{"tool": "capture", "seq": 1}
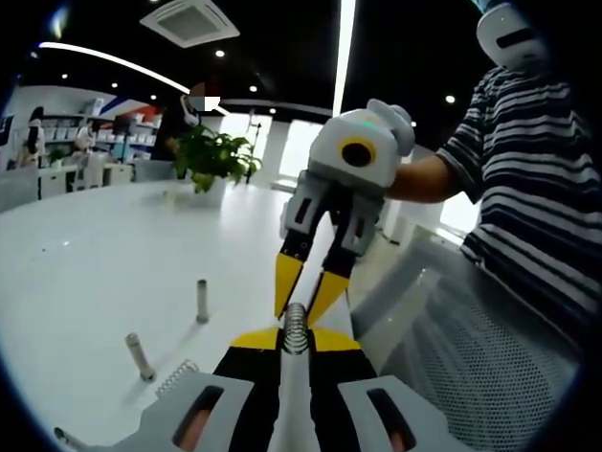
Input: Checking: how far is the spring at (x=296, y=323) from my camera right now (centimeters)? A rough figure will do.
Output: 13 centimetres
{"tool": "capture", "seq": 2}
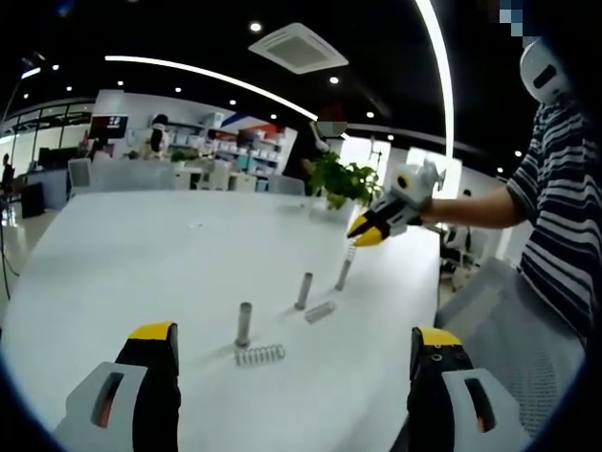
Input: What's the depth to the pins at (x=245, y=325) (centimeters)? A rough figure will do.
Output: 18 centimetres
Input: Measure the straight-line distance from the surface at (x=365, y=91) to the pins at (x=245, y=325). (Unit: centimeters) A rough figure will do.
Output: 422 centimetres
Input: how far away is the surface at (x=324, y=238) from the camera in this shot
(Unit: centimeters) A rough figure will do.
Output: 66 centimetres
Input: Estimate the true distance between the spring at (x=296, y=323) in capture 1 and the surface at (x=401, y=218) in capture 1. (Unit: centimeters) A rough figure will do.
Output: 449 centimetres
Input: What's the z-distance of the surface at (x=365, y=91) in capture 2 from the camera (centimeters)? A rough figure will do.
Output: 315 centimetres
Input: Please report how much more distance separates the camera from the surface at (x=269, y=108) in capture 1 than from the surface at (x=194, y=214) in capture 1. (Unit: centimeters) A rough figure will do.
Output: 387 centimetres
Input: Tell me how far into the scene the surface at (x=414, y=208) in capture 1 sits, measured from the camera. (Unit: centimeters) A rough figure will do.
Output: 391 centimetres
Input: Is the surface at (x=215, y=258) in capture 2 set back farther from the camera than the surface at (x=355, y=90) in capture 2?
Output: Nope
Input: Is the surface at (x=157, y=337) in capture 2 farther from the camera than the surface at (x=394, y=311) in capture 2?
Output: Nope
